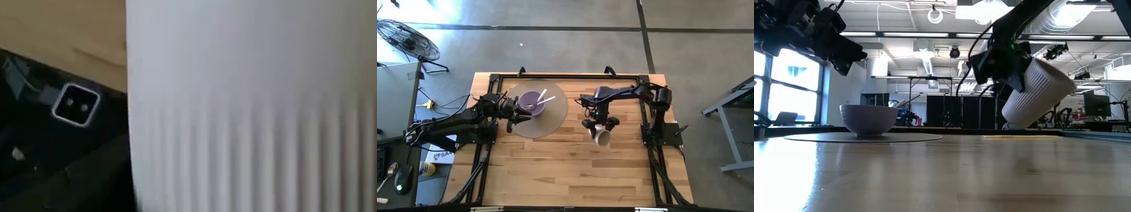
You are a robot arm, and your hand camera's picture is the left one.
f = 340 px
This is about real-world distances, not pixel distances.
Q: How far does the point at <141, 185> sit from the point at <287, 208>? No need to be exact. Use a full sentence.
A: The direct distance between the point at <287, 208> and the point at <141, 185> works out to 3 centimetres.
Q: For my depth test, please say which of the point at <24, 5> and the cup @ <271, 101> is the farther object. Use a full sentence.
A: Seen from the camera, of the point at <24, 5> and the cup @ <271, 101> the further one is the point at <24, 5>.
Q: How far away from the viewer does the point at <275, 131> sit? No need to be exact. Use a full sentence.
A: Looking through the camera, the point at <275, 131> is about 6 centimetres away.
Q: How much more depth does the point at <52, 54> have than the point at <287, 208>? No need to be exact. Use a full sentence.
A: Depth-wise, the point at <52, 54> exceeds the point at <287, 208> by 30 centimetres.
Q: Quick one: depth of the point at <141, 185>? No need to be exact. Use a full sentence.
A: The point at <141, 185> sits 8 centimetres from the camera.
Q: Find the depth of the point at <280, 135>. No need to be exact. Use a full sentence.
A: The point at <280, 135> sits 6 centimetres from the camera.
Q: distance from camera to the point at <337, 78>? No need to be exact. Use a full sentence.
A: The range from the camera to the point at <337, 78> is 6 centimetres.
